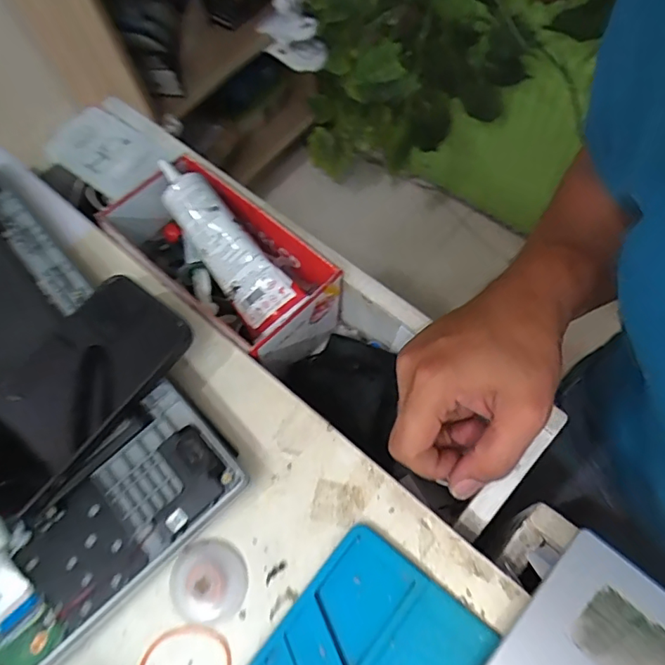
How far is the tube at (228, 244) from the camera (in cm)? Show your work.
Opposite edges: (158, 161), (282, 307)
Physical span ~ 14.6 cm
Apparent span = sqrt((282 - 158)**2 + (307 - 161)**2) = 192 px
Focal length ~ 530 px
Distance = focal length * physical span / apparent span = 530 * 14.6 / 192 = 40.3 cm
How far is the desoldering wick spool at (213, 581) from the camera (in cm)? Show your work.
Opposite edges: (210, 538), (210, 624)
Physical span ~ 4.9 cm
Apparent span = 624 - 538 = 86 px
Distance = focal length * physical span / apparent span = 530 * 4.9 / 86 = 30.2 cm
